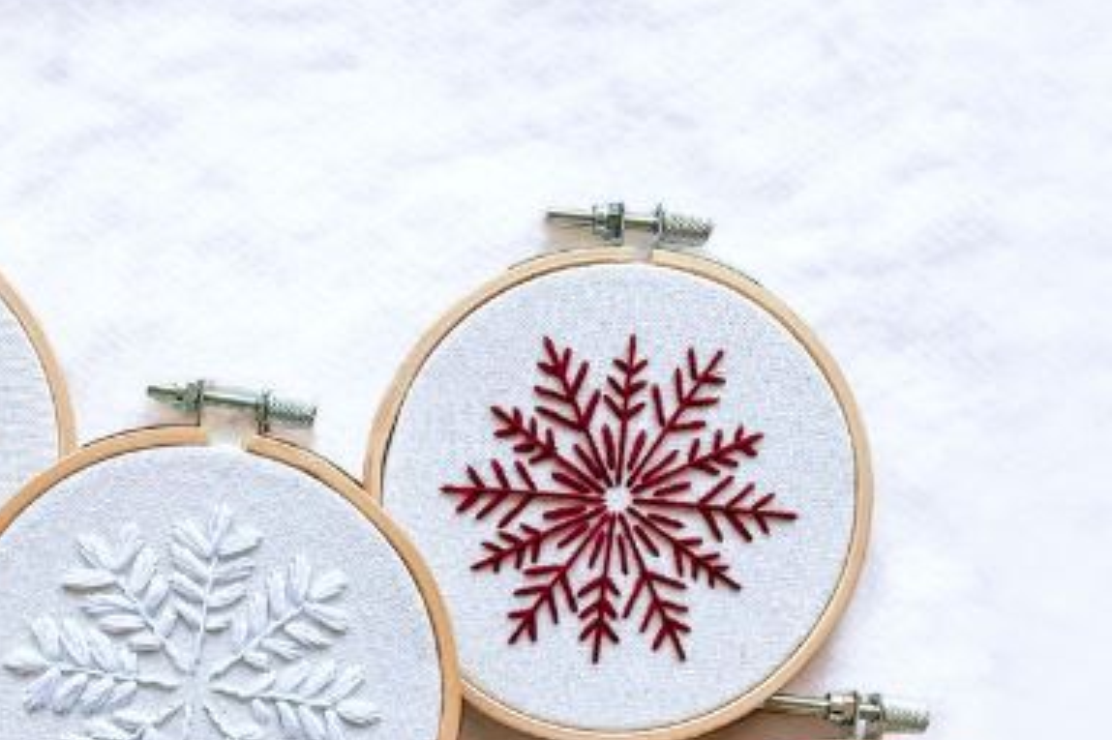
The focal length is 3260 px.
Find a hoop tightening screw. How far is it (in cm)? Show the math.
Pixel: (852, 712)
Endpoints: (762, 703), (927, 721)
Apparent size = √((927 - 762)² + (721 - 703)²) = 166 px
Physical size ≈ 3.5 cm
Distance from the camera = focal length · physical size / apparent size = 3260 · 3.5 / 166 = 68.7 cm
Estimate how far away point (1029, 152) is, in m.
0.692
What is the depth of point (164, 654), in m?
0.638
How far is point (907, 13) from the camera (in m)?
0.688
